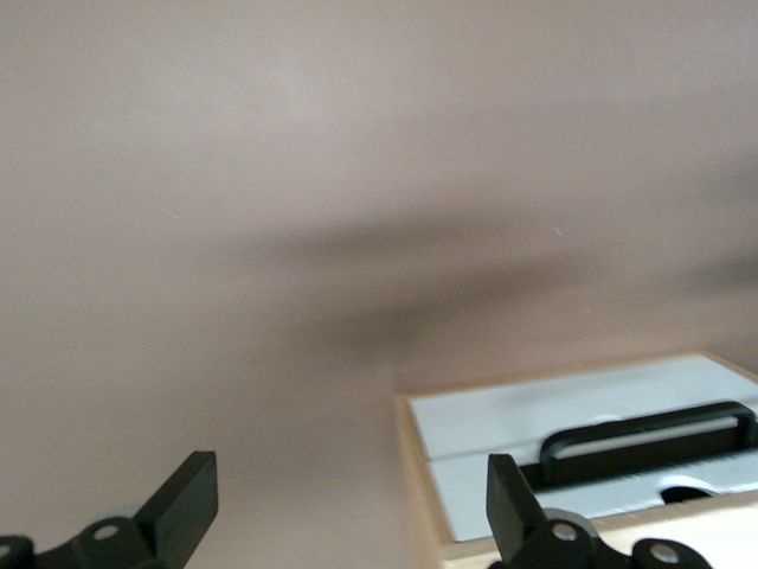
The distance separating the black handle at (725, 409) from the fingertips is 33.5 centimetres.
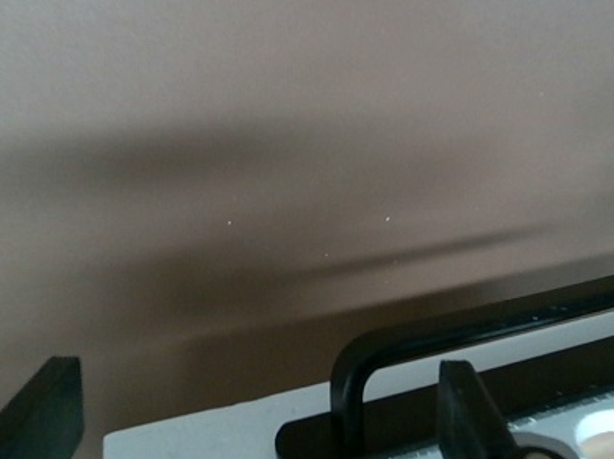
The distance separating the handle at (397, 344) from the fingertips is 6.4 centimetres.
